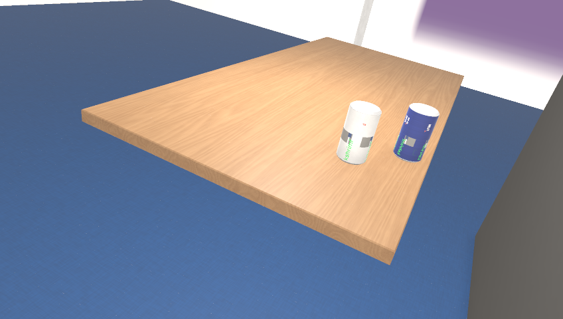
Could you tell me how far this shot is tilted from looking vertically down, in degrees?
61

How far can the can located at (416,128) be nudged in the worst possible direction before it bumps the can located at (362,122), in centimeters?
8.7

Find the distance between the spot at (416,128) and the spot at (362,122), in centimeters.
14.8

